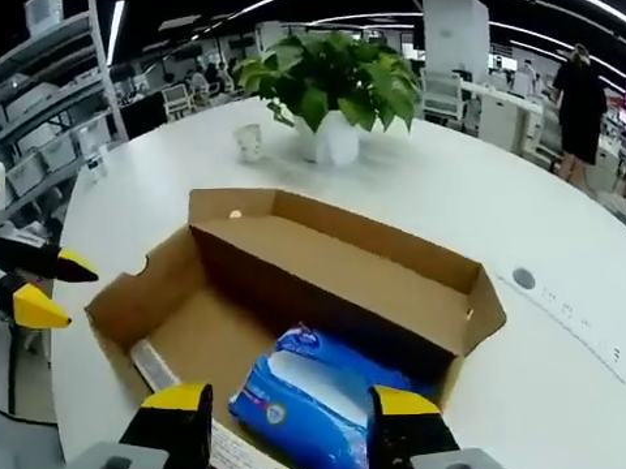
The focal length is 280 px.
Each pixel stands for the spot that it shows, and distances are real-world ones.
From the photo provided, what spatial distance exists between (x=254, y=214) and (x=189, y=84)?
18.308 feet

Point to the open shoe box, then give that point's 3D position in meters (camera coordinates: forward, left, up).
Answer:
(251, 302), at (0.296, 0.069, -0.076)

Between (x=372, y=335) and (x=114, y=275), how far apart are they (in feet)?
1.306

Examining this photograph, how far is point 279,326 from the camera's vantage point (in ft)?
0.907

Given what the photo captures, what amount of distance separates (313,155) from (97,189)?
0.690 metres

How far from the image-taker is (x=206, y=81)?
15.536 feet

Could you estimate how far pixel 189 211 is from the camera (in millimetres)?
285

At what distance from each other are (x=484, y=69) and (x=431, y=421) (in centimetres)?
549.3

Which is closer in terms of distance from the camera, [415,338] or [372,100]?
[415,338]

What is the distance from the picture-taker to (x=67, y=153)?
53.89 inches

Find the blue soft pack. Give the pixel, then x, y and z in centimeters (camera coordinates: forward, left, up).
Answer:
(316,400), at (16.1, -0.4, -11.0)

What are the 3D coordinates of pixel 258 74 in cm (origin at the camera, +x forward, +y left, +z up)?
(47.9, 10.0, 32.2)

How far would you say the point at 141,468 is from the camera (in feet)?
0.122

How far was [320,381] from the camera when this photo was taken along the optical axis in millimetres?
172

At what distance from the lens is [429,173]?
1.823ft

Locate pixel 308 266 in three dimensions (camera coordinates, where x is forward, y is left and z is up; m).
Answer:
(0.242, 0.004, -0.028)

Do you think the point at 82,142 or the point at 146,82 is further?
the point at 146,82

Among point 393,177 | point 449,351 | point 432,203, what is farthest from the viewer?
point 393,177

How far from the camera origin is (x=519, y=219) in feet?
1.374
